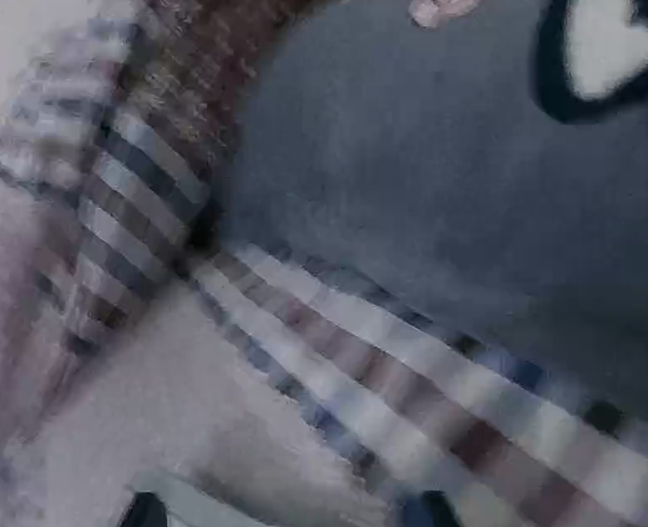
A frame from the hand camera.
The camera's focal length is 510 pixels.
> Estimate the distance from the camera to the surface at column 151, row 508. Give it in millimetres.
Approx. 101 mm
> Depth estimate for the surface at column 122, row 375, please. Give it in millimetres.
Approx. 498 mm
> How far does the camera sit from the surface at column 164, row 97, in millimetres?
Approx. 504 mm
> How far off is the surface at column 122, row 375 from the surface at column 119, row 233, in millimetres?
Approx. 148 mm
